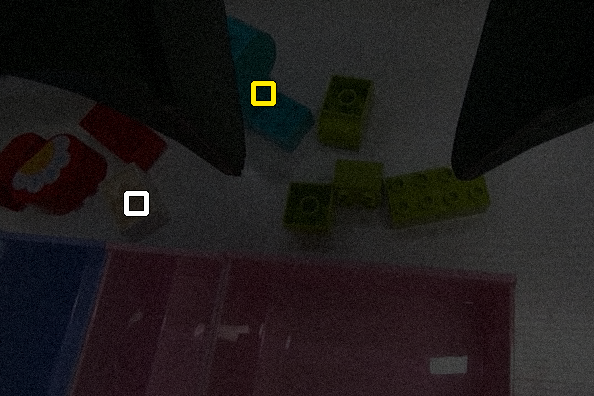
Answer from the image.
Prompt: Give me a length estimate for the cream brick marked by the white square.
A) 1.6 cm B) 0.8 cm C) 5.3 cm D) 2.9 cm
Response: C

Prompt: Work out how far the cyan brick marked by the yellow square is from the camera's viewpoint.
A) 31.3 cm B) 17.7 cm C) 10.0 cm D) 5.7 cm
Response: A

